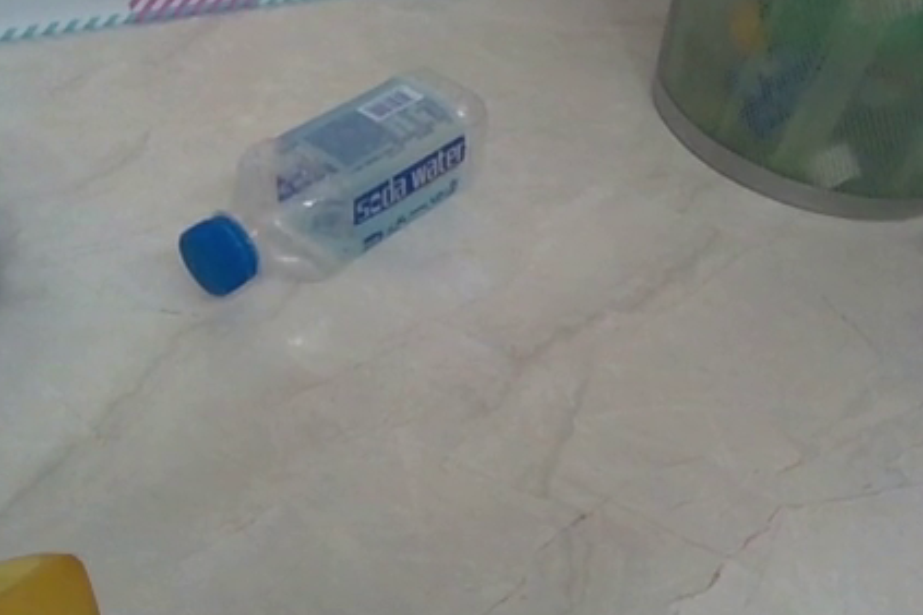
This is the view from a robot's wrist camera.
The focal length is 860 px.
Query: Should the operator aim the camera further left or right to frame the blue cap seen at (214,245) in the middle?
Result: left
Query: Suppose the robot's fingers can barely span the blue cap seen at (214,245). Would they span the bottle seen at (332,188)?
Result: no
